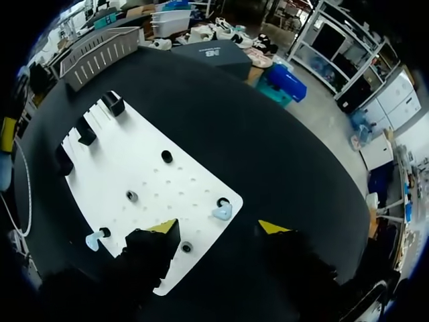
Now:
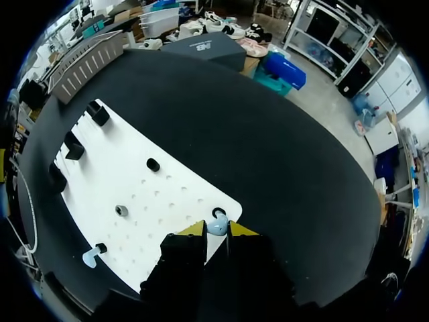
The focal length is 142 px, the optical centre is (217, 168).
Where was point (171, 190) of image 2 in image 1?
[181, 180]
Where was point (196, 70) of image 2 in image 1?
[207, 76]
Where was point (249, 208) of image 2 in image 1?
[249, 201]
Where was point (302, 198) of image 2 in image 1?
[295, 198]
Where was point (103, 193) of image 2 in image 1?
[113, 179]
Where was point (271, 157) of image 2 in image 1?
[269, 160]
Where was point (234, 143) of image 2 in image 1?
[238, 145]
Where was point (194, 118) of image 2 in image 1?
[205, 120]
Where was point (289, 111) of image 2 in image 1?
[287, 121]
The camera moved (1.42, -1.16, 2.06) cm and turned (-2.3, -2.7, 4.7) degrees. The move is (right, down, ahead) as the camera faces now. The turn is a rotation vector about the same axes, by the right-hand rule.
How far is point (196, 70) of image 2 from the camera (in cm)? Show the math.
In image 1: (207, 76)
Lens distortion: too large to triangulate
Depth ≈ 19.8 cm
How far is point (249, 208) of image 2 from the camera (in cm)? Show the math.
In image 1: (249, 201)
Lens distortion: small
With the camera's turn undone = (249, 201) rotated by (2.3, 2.7, -4.7) degrees = (258, 192)
Disparity in y = 192 − 208 = -16 px
Pixels from centre = 192 − 168 = 24 px
Depth = (focal length × move down − pixels from centre × move ahead) / disparity = (142 × (-1.16) − 24 × 2.06) / (-16) = (-164.72 − 49.44) / (-16) = -214.16 / (-16) = 13.4 cm
